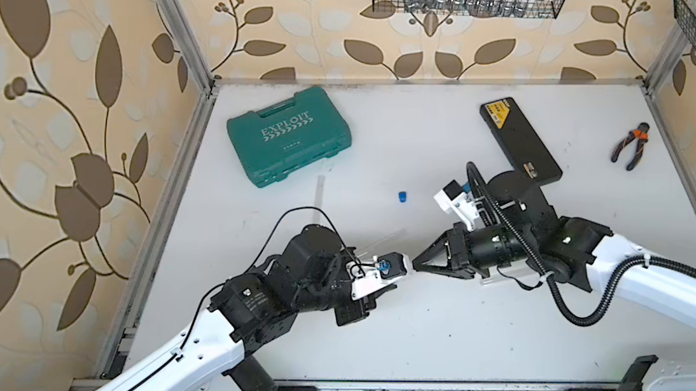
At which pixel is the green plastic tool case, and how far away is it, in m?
(273, 141), 1.048 m
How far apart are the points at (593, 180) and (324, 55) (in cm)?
71.3
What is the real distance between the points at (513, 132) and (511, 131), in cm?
0.7
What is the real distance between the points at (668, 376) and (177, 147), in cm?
108.8
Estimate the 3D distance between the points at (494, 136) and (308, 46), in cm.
51.1
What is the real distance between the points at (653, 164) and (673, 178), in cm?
5.0
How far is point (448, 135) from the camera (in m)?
1.10
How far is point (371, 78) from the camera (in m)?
1.25
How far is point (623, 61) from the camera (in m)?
1.21
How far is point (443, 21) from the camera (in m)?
1.12
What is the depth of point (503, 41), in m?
1.16
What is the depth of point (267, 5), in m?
1.08
